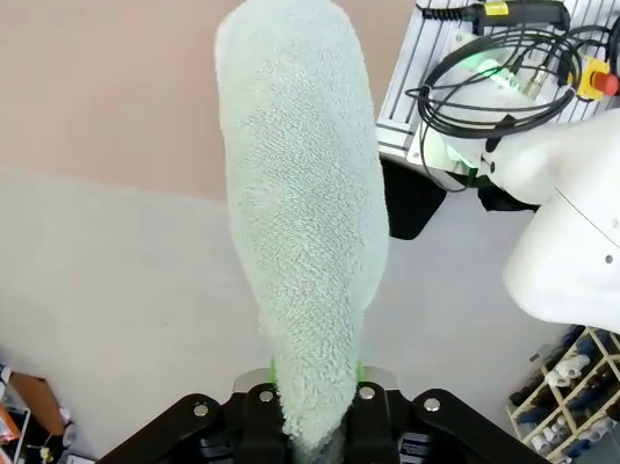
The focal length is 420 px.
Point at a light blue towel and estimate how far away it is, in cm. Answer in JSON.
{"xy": [304, 185], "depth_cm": 14.0}
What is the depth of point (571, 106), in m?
0.64
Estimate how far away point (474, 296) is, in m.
2.04
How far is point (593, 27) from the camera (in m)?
0.54
